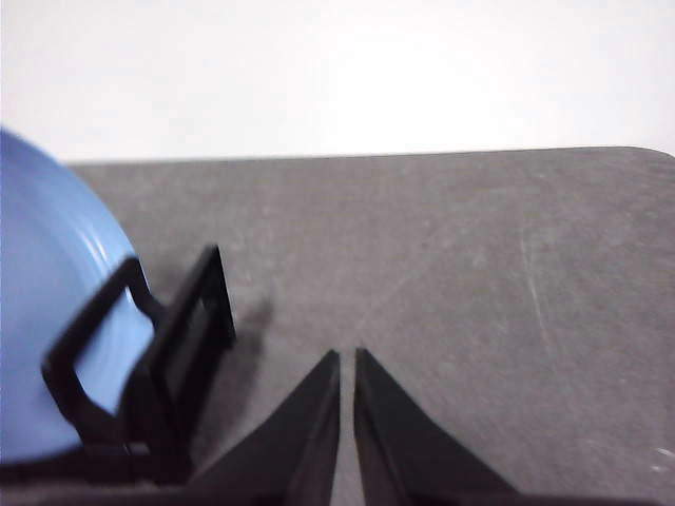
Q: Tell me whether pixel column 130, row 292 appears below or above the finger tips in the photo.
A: Above
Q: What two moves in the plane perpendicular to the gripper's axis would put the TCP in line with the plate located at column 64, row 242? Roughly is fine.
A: Left by 19 centimeters, then down by 4 centimeters
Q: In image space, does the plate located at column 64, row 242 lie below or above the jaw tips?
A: Above
